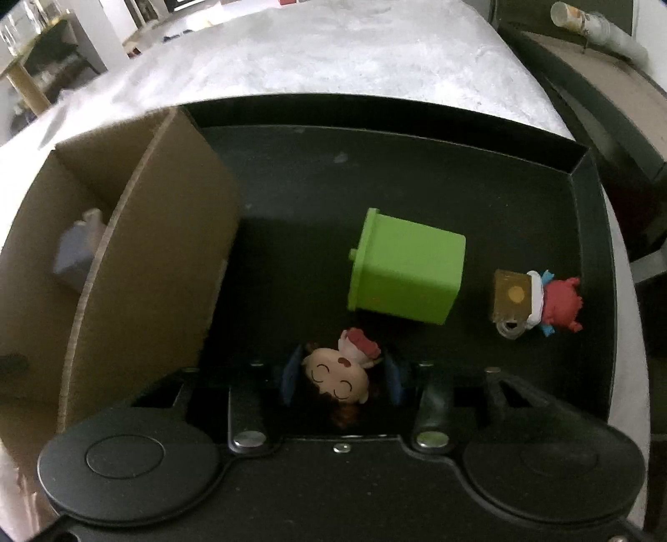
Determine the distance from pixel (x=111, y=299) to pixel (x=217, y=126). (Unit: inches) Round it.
8

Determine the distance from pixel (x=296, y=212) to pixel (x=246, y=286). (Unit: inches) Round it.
2

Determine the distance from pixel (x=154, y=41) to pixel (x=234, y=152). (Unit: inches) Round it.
89

